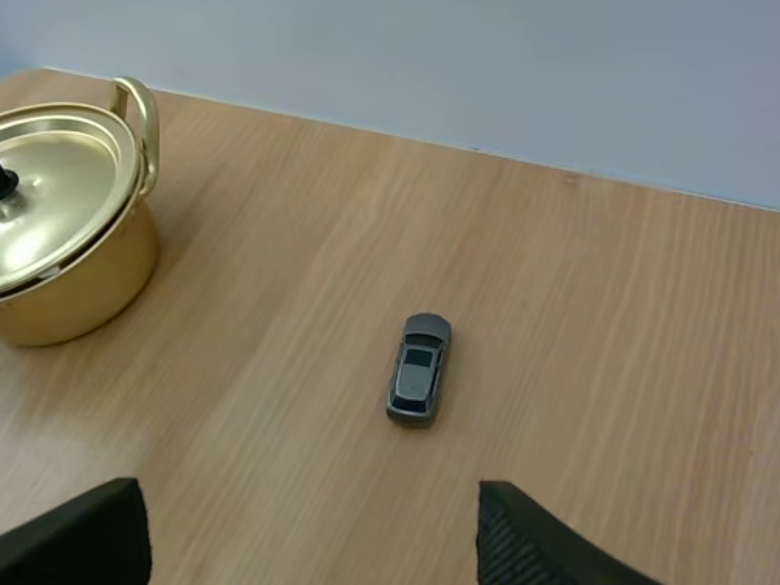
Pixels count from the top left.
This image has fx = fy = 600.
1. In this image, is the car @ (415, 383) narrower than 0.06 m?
Yes.
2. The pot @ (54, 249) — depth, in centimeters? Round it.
The pot @ (54, 249) sits about 33 cm away.
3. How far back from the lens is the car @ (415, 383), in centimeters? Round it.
Somewhere near 31 cm.
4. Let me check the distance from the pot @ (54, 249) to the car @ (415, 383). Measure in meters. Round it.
It comes to 0.21 m.
